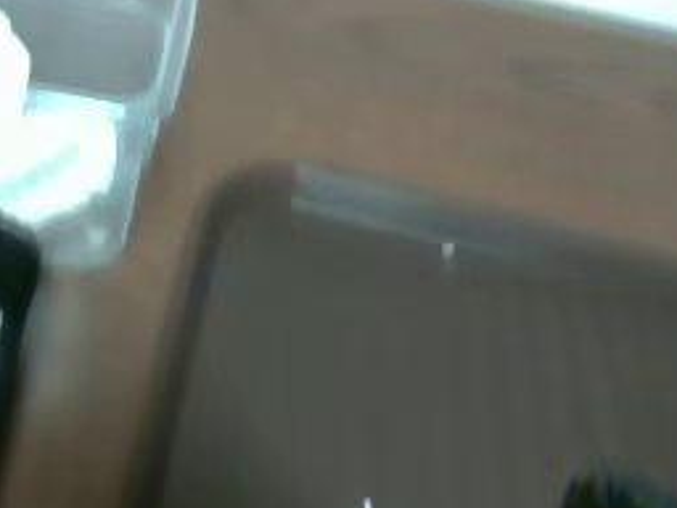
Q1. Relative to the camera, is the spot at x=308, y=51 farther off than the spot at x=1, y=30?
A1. yes

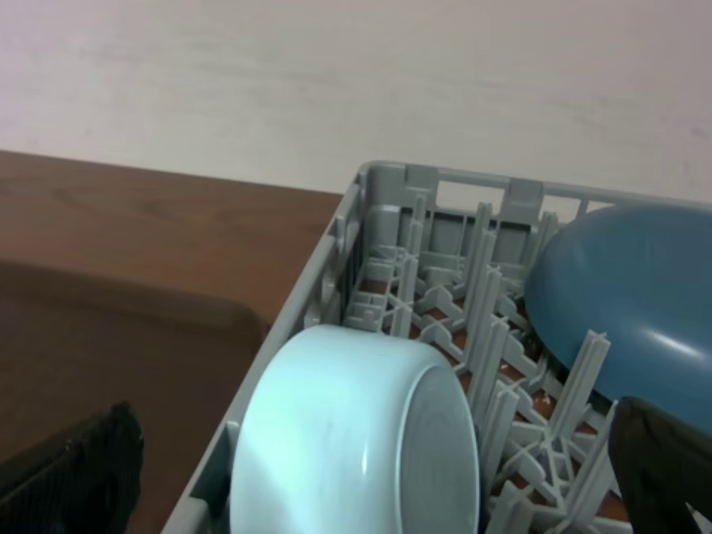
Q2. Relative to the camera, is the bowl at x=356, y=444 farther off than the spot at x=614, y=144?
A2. no

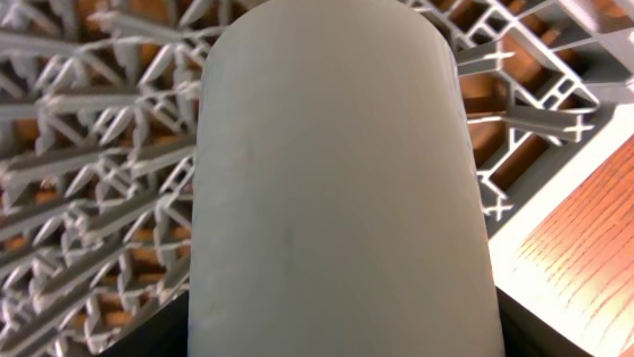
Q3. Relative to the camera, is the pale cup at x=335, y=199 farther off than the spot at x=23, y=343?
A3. no

